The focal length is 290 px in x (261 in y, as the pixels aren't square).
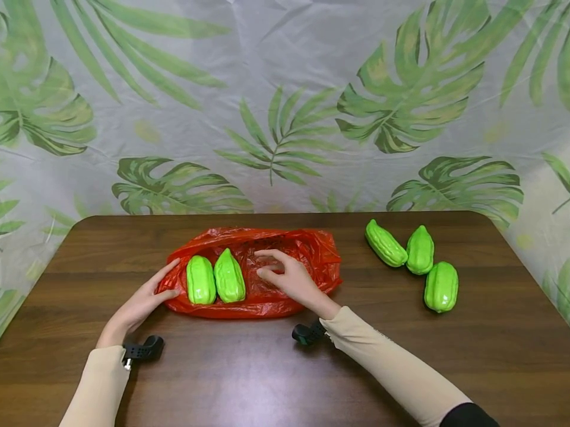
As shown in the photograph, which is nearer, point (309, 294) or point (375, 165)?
point (309, 294)

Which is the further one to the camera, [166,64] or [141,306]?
[141,306]

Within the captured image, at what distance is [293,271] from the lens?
0.458 meters

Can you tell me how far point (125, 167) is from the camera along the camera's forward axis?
0.571m

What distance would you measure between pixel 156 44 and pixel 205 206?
368 mm

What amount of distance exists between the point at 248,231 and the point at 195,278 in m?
0.144

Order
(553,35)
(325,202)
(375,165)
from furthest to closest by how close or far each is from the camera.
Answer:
(325,202), (375,165), (553,35)

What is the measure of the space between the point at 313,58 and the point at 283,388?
541mm

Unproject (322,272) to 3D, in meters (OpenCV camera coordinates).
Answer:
(0.069, 0.121, 0.528)

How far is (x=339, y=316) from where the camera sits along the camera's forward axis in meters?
0.406

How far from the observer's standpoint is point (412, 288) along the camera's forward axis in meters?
0.561

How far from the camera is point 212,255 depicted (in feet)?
1.978

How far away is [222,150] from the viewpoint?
1.759 ft

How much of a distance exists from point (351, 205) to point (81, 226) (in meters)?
0.628

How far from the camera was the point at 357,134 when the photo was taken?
0.507 metres

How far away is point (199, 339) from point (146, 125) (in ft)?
1.372

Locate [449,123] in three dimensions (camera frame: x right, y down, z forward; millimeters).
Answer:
(293, -178, 513)

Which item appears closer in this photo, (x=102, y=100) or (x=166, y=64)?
(x=166, y=64)

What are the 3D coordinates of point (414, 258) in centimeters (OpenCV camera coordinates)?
(25.6, 10.0, 56.9)

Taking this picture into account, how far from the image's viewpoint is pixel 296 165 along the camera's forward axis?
574 mm

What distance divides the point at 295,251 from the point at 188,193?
27.4 cm

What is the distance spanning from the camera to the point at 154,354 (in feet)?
1.490

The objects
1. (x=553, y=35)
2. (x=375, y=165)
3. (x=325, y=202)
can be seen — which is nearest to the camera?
(x=553, y=35)
